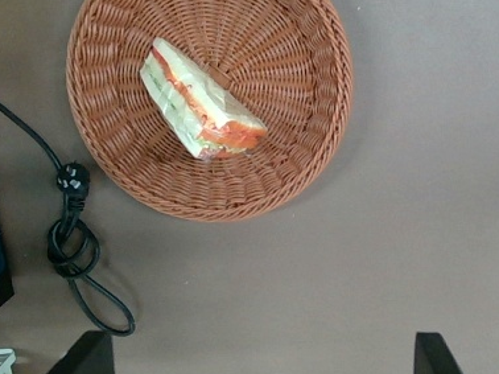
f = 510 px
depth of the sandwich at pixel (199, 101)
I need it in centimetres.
47.7 cm
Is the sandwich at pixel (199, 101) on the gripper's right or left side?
Left
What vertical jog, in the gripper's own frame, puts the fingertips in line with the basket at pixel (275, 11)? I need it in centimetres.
Up by 16.1 cm
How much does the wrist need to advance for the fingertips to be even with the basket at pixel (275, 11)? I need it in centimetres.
41.3 cm
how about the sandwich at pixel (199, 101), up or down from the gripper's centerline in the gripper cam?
Up
